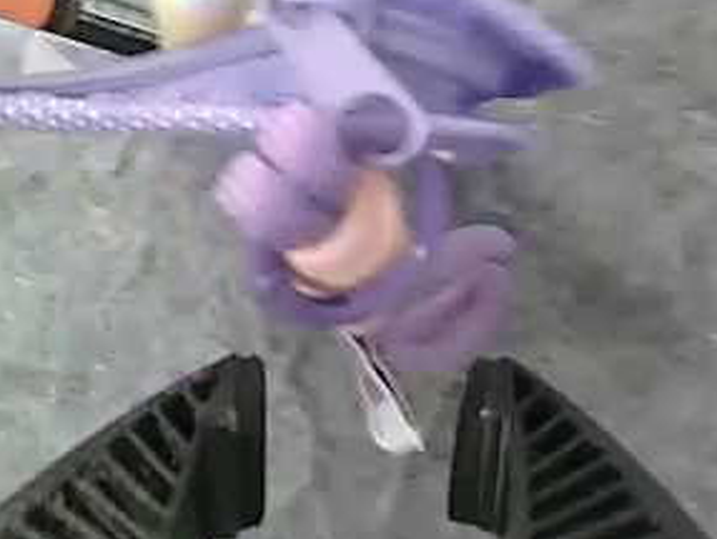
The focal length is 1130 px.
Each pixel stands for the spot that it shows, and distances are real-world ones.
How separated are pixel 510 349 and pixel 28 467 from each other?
5.30 inches

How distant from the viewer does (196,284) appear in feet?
1.037

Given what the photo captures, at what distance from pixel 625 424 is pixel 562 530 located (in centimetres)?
18.8

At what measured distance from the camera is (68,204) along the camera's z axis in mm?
330

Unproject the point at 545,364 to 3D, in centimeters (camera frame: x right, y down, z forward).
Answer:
(4.8, 2.5, 29.3)

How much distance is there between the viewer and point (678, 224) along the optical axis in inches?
11.61

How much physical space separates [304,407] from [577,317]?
2.98 inches

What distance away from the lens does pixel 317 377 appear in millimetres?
303

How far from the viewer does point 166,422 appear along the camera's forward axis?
0.125m

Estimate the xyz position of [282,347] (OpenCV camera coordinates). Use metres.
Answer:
(-0.021, 0.021, 0.307)

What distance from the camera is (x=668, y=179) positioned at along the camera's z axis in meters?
0.299

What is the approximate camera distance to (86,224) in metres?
0.327

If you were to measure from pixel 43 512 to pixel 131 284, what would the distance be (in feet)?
0.710

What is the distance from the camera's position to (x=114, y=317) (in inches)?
12.54

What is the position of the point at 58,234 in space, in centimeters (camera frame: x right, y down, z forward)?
(-8.7, -1.0, 32.8)

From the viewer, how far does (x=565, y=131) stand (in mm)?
307
